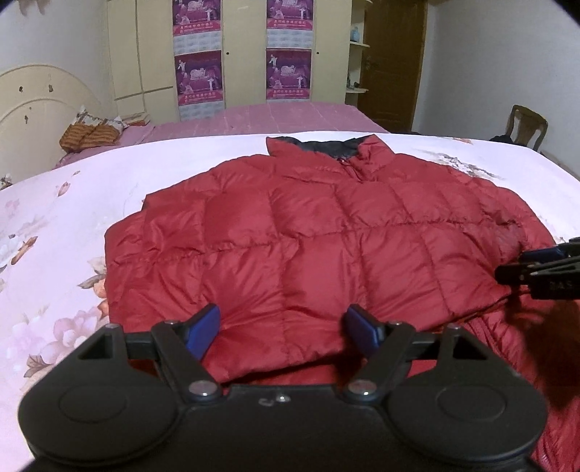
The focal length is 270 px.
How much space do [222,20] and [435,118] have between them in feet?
7.991

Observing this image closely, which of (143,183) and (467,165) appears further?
(467,165)

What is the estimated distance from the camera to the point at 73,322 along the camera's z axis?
0.156m

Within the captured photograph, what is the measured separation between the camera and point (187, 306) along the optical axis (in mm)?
161

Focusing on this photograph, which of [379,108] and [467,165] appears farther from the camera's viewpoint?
[379,108]

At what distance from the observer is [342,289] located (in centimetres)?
16.8

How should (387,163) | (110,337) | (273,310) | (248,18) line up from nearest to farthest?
1. (110,337)
2. (273,310)
3. (387,163)
4. (248,18)

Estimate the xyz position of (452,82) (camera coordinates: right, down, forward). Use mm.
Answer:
(1774, -1719, 2063)

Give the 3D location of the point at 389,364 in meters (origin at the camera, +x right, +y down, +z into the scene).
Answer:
(0.031, 0.035, 0.071)

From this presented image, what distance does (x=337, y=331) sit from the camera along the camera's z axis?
0.146 metres

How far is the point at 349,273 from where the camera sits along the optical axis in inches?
6.86

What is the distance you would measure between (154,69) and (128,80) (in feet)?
0.769

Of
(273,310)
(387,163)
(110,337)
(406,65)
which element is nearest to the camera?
(110,337)

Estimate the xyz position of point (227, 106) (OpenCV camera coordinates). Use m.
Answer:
(-0.473, -1.153, 2.008)

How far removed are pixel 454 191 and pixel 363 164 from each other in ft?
0.456

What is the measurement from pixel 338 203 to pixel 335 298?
8.6cm

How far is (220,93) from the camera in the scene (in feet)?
6.301

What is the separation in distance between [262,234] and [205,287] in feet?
0.184

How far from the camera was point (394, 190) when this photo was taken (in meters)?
0.231

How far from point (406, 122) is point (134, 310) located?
3.405 metres

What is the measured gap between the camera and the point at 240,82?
6.234 ft

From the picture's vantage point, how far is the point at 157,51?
1.535m
